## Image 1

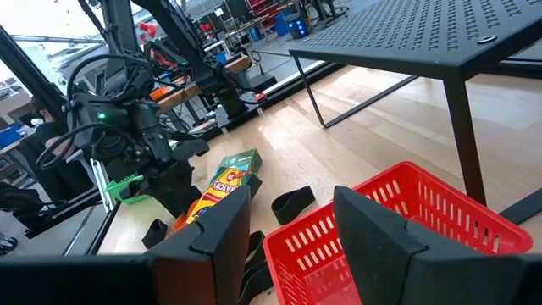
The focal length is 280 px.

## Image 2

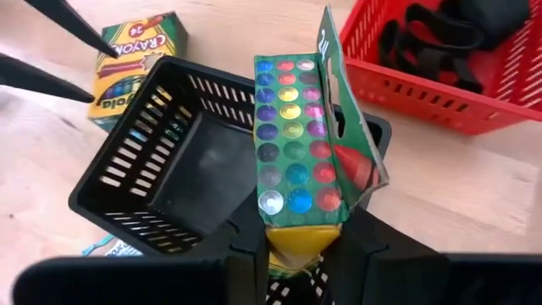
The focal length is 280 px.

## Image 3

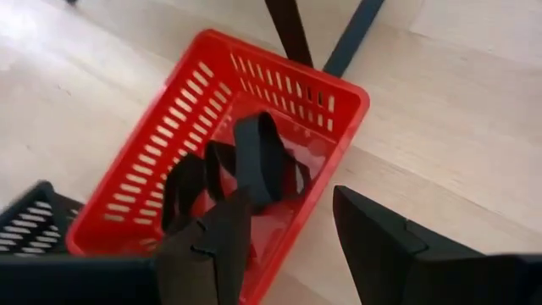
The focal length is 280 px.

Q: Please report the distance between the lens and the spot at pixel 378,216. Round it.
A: 8 cm
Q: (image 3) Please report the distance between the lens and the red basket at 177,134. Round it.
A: 18 cm
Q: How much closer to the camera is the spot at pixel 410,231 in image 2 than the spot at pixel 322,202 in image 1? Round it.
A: 17 cm
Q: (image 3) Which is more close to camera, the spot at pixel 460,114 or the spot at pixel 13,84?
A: The spot at pixel 460,114
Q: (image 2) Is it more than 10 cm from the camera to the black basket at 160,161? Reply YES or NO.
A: YES
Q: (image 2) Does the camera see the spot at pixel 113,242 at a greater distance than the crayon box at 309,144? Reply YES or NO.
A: YES
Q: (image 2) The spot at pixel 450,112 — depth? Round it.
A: 16 cm
